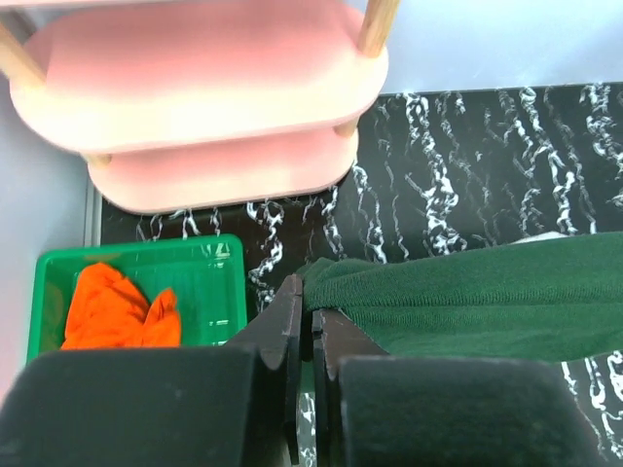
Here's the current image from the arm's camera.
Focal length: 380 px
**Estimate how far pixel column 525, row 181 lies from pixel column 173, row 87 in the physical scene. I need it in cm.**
Approximately 54.7 centimetres.

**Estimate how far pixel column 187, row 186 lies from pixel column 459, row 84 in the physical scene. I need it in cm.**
Approximately 48.7 centimetres.

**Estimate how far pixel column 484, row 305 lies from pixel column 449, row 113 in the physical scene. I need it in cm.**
Approximately 59.6 centimetres.

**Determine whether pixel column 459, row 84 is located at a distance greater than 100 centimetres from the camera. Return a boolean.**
False

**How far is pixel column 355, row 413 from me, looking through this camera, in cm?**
Roughly 3.3 centimetres.

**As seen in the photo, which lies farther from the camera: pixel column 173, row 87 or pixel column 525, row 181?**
Pixel column 525, row 181 sits farther back.

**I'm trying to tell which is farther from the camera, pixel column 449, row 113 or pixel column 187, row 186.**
I think pixel column 449, row 113.

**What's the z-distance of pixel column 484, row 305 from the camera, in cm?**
Pixel column 484, row 305 sits about 13.0 centimetres away.

